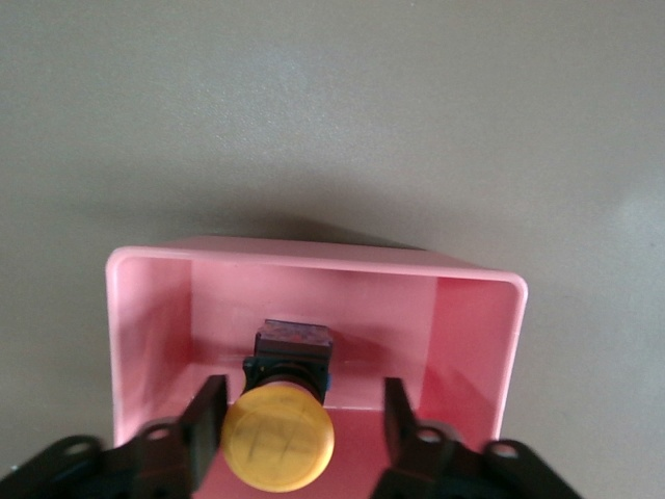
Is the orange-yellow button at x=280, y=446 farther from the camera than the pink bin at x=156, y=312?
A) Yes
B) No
B
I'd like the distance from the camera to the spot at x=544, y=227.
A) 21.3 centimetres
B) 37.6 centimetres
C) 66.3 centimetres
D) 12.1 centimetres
A
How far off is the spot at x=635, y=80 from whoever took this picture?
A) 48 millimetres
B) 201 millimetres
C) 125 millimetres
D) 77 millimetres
B
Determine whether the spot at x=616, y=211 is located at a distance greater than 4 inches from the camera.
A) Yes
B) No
A
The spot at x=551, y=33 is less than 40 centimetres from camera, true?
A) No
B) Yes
B
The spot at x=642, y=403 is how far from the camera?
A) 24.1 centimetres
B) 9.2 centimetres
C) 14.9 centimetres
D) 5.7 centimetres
A
